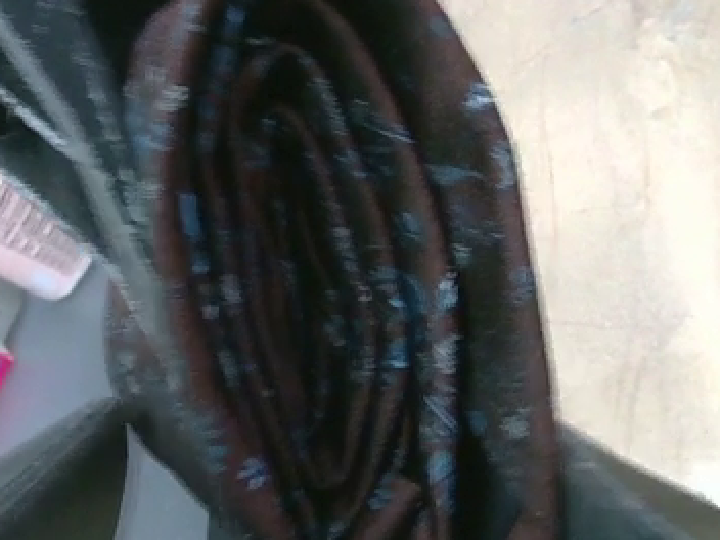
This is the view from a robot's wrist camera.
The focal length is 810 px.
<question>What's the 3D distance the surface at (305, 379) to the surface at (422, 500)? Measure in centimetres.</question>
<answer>2.4 centimetres.</answer>
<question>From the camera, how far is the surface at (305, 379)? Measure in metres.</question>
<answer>0.116 metres.</answer>
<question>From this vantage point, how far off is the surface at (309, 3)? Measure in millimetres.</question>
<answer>105 millimetres.</answer>
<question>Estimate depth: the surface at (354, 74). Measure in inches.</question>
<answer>4.3 inches.</answer>
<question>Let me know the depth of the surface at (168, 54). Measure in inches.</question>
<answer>3.7 inches.</answer>
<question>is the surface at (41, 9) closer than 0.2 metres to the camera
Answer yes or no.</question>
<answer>Yes.</answer>
